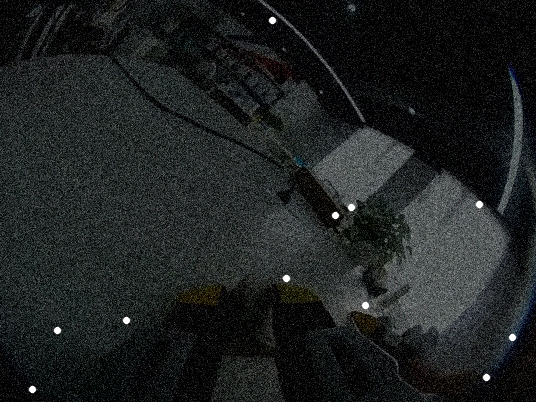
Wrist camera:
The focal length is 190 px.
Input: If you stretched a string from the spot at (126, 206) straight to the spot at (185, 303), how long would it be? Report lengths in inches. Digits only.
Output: 3.0
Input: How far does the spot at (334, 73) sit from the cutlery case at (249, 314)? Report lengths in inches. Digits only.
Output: 170.4
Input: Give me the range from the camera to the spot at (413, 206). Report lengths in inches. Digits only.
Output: 87.1
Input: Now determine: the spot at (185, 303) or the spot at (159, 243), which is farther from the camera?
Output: spot at (159, 243)
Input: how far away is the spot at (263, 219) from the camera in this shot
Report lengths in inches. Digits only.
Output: 11.1
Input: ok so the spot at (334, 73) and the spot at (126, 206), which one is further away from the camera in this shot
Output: spot at (334, 73)
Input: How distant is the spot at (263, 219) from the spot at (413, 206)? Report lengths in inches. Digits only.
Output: 116.8
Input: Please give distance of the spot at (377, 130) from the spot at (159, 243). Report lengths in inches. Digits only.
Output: 190.1
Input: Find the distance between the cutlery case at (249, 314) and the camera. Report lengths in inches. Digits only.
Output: 3.6
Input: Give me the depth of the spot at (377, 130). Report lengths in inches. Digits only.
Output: 145.9
